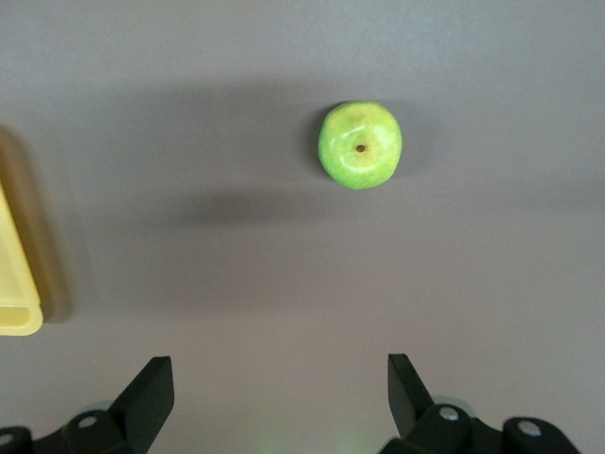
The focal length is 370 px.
### Give me the width of the apple located at <360, 134>, please. Give it in mm.
73mm.

### What's the depth to the apple located at <360, 134>? Give it in mm.
313mm.

